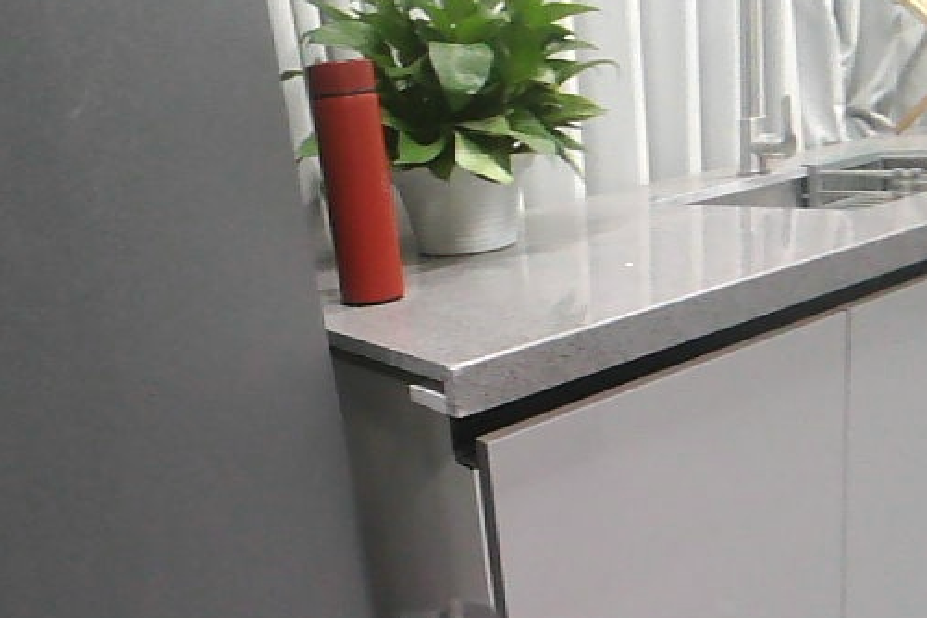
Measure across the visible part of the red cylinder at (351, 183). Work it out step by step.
Actual size ≈ 6.7 cm
Opposite edges: (326, 187), (390, 177)
Size in the image = √((390 − 326)² + (187 − 177)²) = 65 px
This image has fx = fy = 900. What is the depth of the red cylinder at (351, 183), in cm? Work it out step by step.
Depth = focal length × actual size ÷ size in the image = 900 × 6.7 ÷ 65 = 92.8 cm
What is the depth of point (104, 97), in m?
0.558
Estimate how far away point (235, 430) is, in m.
0.653
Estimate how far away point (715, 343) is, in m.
0.946
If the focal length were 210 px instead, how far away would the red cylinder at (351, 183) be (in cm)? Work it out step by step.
Depth = focal length × actual size ÷ size in the image = 210 × 6.7 ÷ 65 = 21.6 cm
